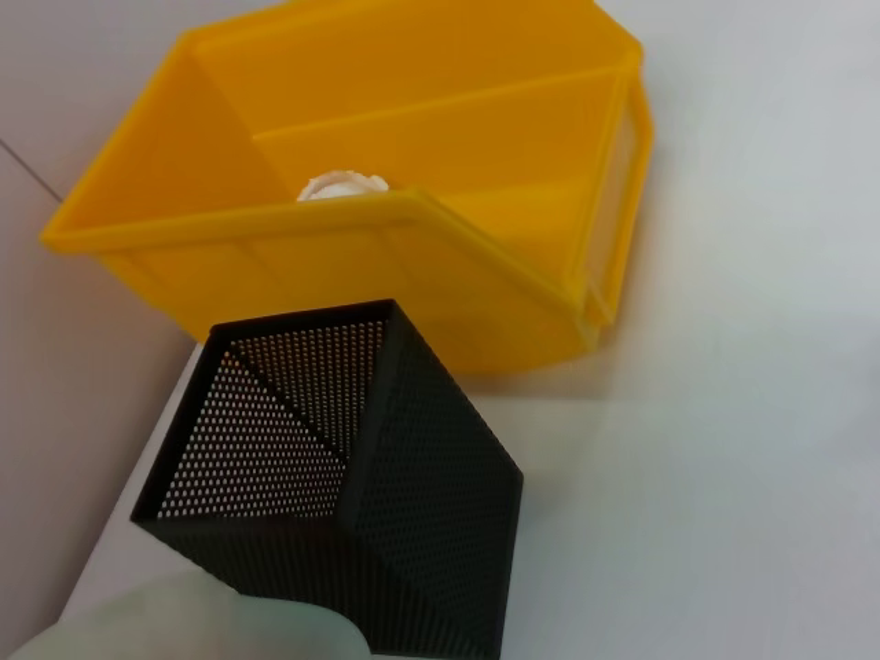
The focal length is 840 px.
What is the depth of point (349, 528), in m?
0.212
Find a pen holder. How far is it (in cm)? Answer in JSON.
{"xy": [329, 466], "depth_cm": 32.8}
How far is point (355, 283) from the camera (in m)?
0.320
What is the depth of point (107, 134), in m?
0.436
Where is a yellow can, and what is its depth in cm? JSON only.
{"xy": [413, 205], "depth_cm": 26.4}
